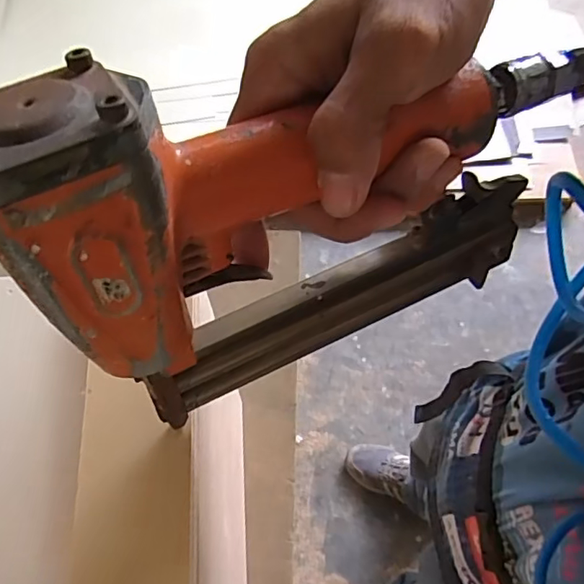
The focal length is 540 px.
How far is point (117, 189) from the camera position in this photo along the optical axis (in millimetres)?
158

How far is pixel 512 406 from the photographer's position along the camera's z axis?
1.565 feet

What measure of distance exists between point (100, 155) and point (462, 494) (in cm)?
48.3

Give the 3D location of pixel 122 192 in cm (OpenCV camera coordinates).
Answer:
(-5.1, -2.9, 16.0)

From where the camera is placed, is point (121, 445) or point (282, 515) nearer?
point (121, 445)

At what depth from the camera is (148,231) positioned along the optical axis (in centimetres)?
17.2

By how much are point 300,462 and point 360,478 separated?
0.506ft

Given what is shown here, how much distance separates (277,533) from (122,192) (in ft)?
1.68

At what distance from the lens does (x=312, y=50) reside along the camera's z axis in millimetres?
197

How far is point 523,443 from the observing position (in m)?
0.43

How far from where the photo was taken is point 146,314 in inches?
7.67

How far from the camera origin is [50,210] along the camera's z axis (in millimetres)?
151

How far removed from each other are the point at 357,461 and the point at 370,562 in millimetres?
231

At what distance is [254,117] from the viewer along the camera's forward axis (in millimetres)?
209

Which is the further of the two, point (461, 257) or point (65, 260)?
point (461, 257)

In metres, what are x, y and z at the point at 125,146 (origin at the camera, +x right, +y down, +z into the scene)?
(-0.048, -0.041, 0.152)

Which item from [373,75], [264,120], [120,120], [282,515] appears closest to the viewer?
[120,120]

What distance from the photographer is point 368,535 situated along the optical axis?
126.6 centimetres

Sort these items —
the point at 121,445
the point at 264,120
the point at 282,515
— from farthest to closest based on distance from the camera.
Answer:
the point at 282,515 → the point at 121,445 → the point at 264,120

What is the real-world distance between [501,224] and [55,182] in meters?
0.23

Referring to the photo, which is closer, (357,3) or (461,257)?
(357,3)

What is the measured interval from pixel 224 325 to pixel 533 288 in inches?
57.99

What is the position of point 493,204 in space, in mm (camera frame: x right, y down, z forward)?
(103, -45, 294)
